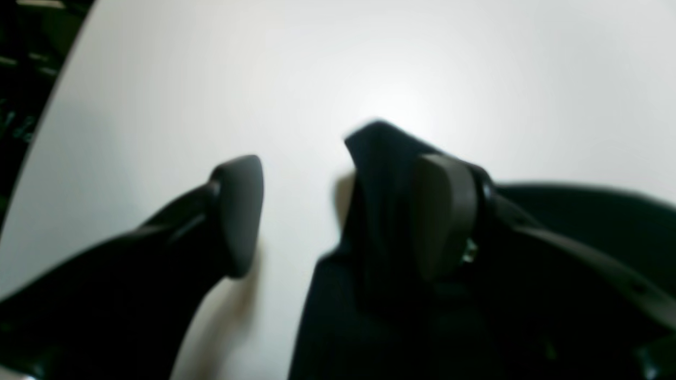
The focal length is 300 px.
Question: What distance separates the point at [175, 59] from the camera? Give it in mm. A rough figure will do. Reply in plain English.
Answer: The point at [175, 59] sits about 219mm away.

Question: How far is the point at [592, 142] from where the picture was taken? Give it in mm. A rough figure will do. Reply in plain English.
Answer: Around 178mm.

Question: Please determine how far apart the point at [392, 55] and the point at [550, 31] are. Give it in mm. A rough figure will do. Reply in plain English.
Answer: The distance is about 108mm.

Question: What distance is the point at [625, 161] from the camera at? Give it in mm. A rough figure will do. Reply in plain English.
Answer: About 173mm from the camera.

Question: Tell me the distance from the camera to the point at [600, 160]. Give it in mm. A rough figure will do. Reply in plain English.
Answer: The camera is 175mm from the point at [600, 160].

